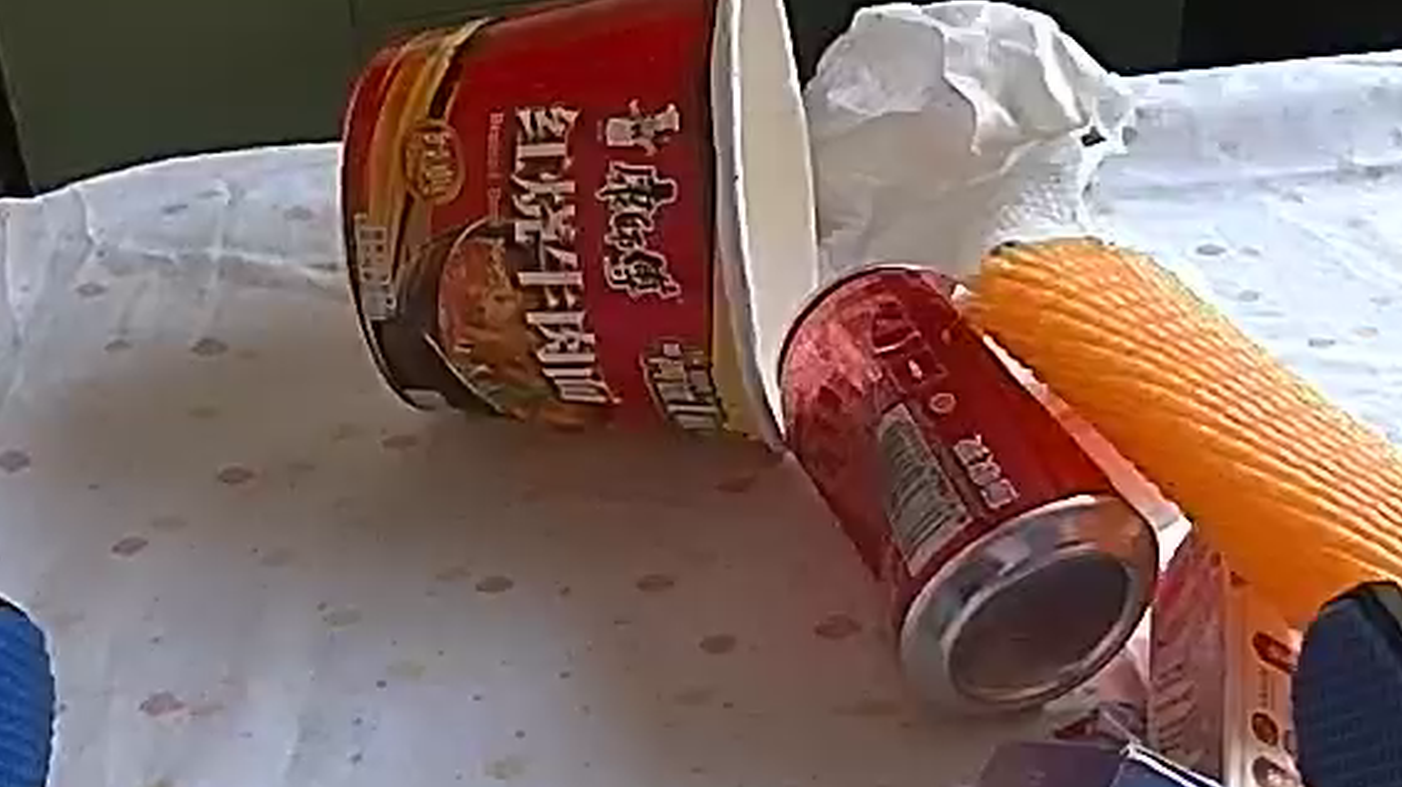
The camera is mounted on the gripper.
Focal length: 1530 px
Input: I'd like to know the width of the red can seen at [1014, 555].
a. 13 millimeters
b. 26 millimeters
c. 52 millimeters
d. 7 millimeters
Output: c.
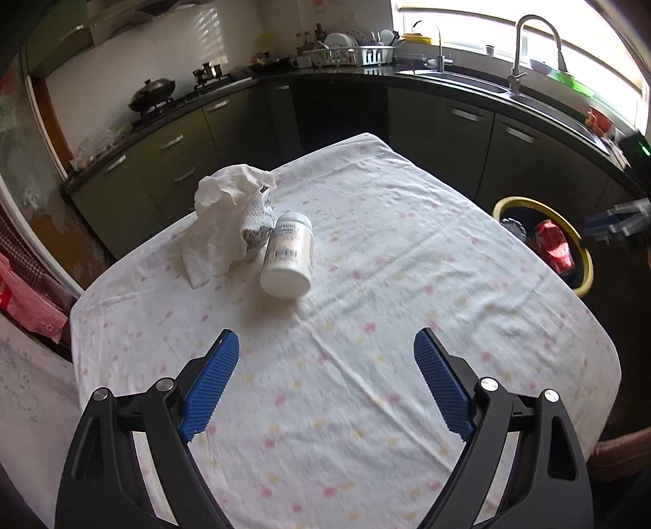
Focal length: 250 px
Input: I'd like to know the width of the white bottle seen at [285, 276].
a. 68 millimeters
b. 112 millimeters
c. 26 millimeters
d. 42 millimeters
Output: d.
